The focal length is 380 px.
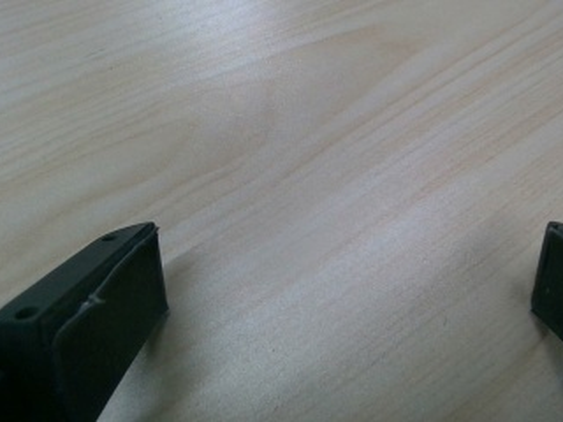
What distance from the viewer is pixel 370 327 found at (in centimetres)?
10.6

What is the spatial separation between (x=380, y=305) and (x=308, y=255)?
0.025 m

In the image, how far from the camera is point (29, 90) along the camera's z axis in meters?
0.145

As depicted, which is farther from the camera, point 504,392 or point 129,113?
point 129,113

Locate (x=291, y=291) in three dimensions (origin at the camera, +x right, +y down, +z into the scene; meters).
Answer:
(0.003, 0.023, 0.111)

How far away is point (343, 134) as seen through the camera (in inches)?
5.16

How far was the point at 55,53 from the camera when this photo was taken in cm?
15.3

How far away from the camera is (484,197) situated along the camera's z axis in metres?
0.119

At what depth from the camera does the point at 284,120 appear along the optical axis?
134 mm

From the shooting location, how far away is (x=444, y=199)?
0.393 feet

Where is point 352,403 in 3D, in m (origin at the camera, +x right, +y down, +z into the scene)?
(0.019, 0.051, 0.099)

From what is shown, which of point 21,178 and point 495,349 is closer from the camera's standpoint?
point 495,349

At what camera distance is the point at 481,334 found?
0.339 feet

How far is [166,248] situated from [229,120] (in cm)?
4.9

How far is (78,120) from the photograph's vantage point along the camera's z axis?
0.454 feet

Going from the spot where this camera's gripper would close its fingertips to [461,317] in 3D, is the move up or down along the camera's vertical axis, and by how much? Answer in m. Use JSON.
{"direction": "down", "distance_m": 0.023}

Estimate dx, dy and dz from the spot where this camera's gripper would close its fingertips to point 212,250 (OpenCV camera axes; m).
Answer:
(-0.039, 0.004, 0.005)

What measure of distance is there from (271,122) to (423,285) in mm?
73

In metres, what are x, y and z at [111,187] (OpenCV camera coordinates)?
(-0.054, -0.008, 0.127)

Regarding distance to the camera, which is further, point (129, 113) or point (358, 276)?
point (129, 113)

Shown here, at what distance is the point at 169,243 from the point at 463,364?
9.1cm

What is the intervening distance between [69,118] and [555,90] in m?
0.176

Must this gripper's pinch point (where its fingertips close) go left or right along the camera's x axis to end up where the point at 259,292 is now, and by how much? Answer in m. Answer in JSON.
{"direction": "left", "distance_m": 0.024}

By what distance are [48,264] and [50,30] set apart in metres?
0.099

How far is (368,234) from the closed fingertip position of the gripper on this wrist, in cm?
1.0
